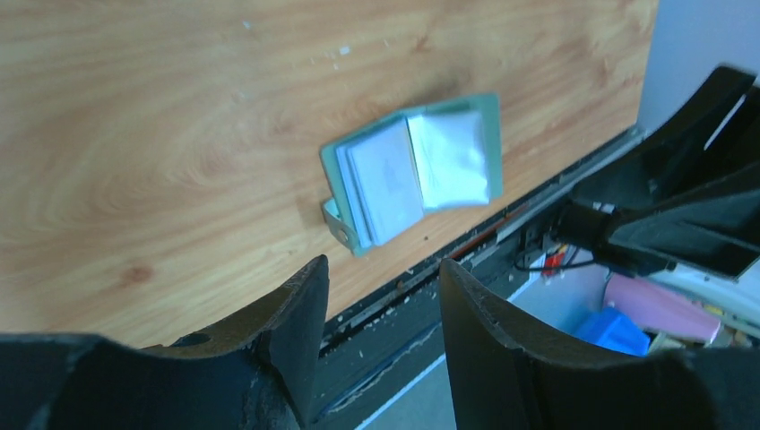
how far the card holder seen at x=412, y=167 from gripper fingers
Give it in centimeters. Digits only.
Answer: 19.3
